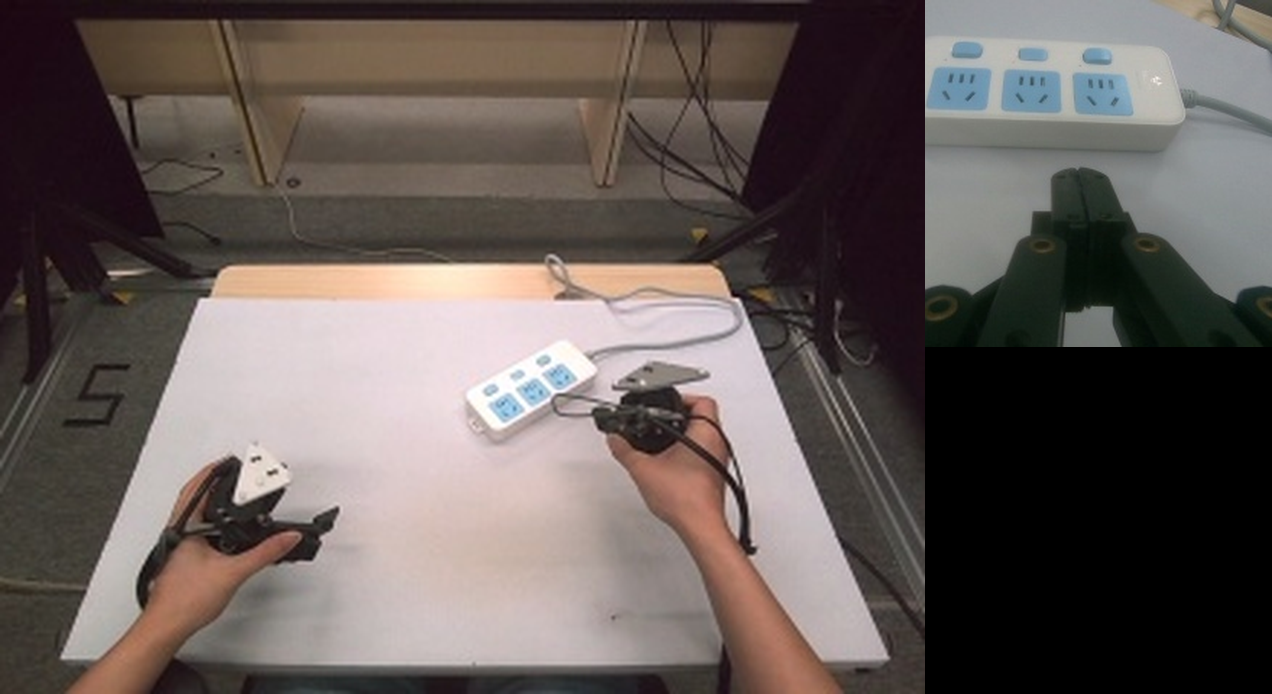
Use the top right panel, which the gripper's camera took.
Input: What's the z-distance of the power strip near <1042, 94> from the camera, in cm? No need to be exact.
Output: Approximately 18cm.
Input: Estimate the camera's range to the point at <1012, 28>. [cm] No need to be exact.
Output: About 26cm from the camera.
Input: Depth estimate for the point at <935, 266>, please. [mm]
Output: 150mm or so.
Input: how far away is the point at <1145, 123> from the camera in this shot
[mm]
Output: That's 189mm.
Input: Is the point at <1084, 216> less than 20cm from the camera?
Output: yes
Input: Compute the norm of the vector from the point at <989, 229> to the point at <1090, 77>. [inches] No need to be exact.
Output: Approximately 4in.
